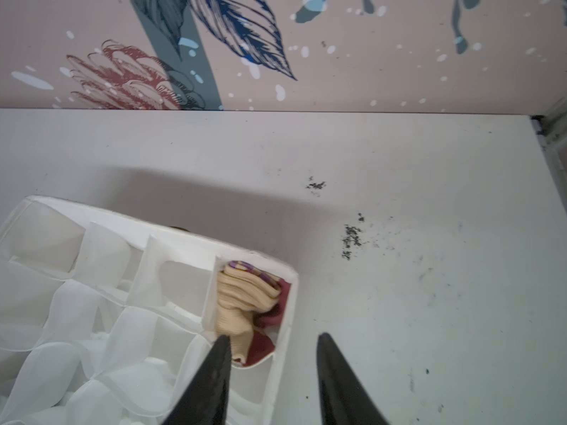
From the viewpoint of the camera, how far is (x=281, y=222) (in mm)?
350

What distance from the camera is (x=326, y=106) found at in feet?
1.423

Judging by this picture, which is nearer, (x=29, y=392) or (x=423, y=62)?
(x=29, y=392)

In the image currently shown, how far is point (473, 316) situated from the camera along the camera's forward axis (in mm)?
293

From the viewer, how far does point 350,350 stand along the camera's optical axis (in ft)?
0.937

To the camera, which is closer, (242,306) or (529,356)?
(242,306)

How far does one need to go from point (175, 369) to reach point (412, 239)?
34.0cm

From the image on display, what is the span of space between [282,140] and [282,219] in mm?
136

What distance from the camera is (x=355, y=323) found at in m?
0.296

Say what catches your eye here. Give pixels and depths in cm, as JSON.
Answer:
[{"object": "tan sock", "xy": [246, 297], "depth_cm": 24.2}]

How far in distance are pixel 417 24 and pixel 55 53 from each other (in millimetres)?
571

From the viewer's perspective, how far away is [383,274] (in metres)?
0.316

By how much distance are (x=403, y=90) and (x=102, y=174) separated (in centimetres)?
52.6

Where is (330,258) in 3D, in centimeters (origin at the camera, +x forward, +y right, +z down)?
(32.7, 6.3, 5.8)

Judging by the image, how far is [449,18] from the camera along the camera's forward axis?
0.309 metres

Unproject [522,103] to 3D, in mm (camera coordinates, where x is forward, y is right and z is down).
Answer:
(397, 386, -165)

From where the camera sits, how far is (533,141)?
1.238ft

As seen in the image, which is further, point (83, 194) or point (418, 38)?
point (83, 194)
